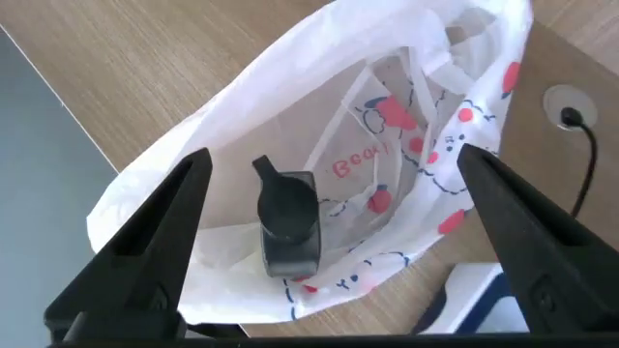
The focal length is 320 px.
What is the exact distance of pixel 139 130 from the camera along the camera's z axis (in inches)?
11.99

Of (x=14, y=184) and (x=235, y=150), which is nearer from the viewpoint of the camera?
(x=235, y=150)

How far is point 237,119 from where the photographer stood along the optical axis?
22.1cm

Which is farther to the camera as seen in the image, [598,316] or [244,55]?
[244,55]

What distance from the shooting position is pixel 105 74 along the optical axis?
32.5 centimetres

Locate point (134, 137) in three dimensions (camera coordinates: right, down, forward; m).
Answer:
(-0.168, -0.034, 0.303)

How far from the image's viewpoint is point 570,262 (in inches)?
2.74

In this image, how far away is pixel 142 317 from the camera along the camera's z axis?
62 millimetres

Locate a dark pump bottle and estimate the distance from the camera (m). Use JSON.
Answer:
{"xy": [288, 227], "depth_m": 0.160}

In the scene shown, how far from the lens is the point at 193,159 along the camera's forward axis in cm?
11.3

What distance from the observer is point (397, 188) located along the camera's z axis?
0.281 m

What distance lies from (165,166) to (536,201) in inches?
7.52

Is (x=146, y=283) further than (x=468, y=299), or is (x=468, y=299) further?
(x=468, y=299)

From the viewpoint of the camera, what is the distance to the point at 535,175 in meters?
0.292

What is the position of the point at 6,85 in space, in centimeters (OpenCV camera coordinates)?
(-112.4, -32.3, 115.7)

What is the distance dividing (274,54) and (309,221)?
0.392 ft

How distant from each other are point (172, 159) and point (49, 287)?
1.049 m

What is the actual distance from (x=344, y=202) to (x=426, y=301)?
0.106m
